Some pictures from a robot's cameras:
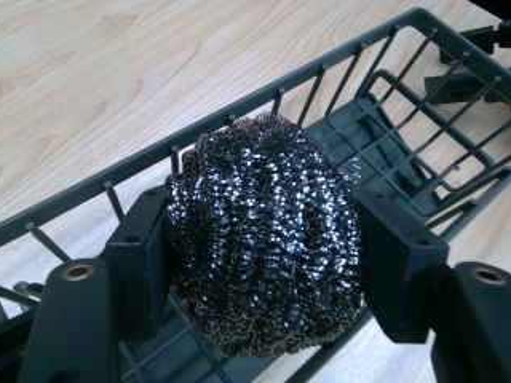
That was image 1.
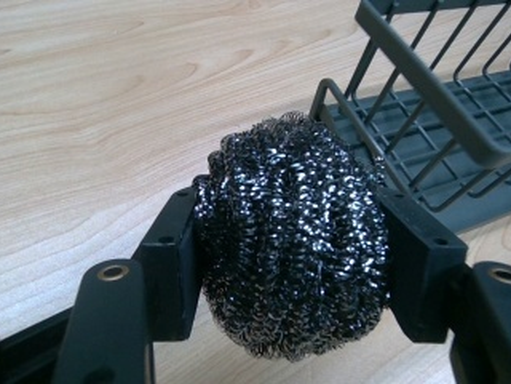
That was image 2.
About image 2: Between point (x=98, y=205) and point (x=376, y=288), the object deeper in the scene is point (x=98, y=205).
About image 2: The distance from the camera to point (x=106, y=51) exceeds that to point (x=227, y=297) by 7.0 inches.
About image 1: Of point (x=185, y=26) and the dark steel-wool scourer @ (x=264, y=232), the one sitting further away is point (x=185, y=26).
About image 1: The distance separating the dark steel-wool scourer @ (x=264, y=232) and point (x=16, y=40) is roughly 11.7 inches.
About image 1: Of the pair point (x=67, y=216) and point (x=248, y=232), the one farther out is point (x=67, y=216).
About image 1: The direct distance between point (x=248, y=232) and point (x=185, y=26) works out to 11.0 inches.
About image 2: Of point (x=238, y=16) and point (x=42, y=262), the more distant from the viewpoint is point (x=238, y=16).
